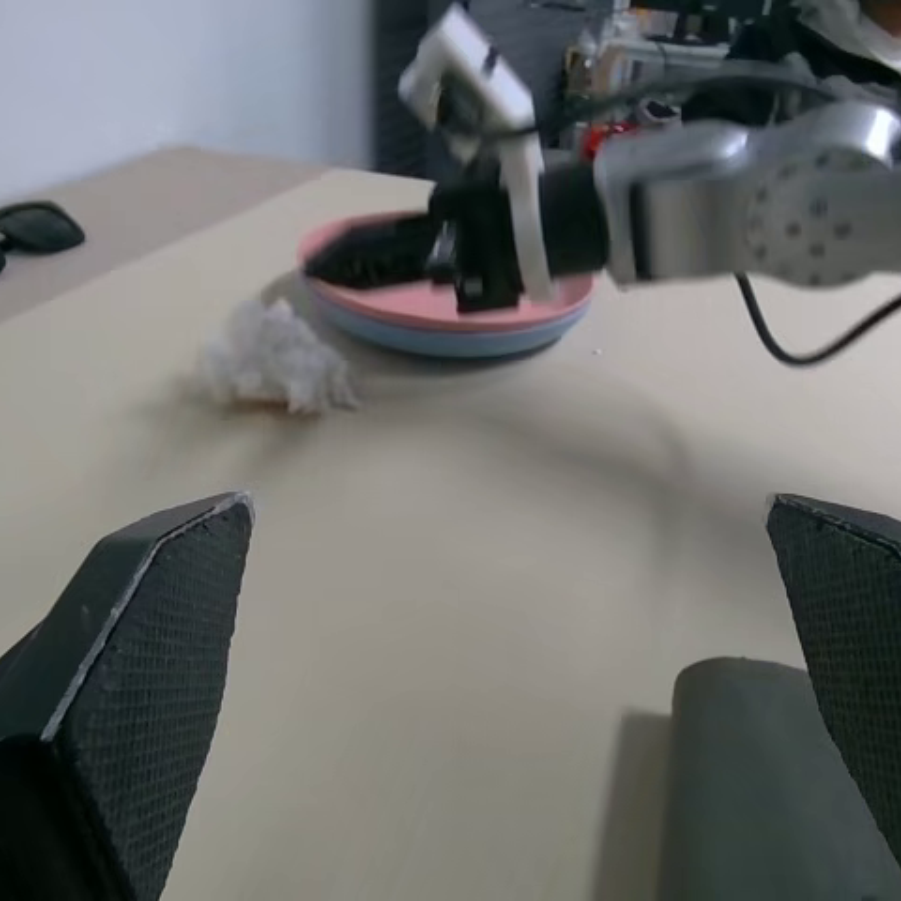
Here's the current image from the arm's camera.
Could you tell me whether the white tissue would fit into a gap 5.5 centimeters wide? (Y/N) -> N
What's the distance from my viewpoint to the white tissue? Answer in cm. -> 37 centimeters
